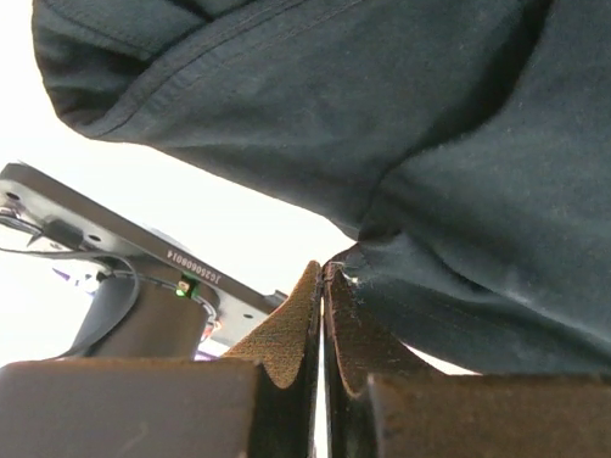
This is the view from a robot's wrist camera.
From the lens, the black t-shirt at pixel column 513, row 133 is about 0.133 metres away.
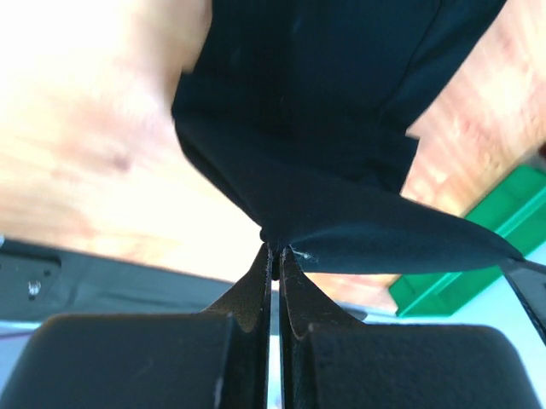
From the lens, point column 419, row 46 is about 0.326 metres away.
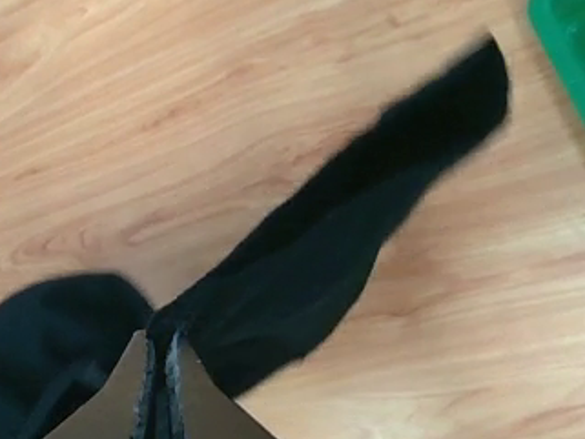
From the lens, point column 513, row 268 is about 0.485 metres away.
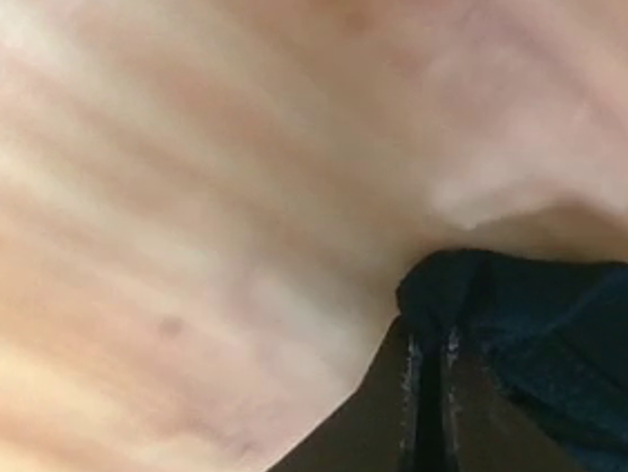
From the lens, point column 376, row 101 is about 0.122 metres away.
